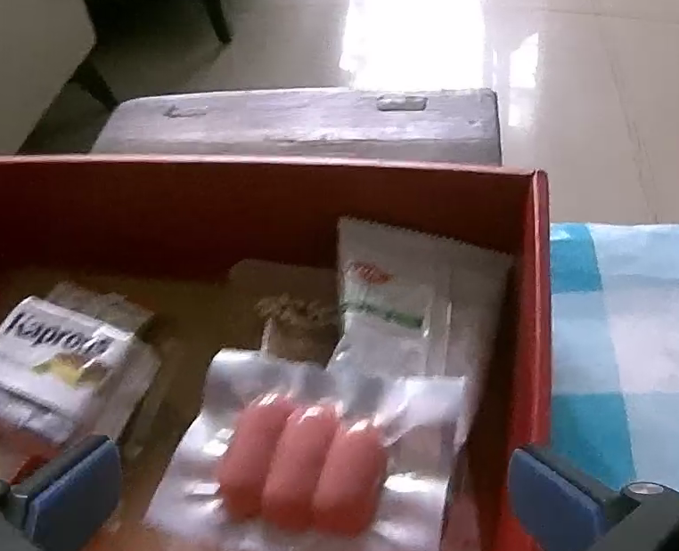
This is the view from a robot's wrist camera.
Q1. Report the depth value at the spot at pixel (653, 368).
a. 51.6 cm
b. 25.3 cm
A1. b. 25.3 cm

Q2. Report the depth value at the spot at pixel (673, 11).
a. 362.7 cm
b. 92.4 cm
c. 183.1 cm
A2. b. 92.4 cm

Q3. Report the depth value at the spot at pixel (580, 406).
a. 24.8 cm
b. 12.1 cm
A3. a. 24.8 cm

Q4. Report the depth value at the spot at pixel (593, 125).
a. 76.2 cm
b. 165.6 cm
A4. a. 76.2 cm

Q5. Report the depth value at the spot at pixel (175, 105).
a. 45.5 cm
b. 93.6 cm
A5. a. 45.5 cm

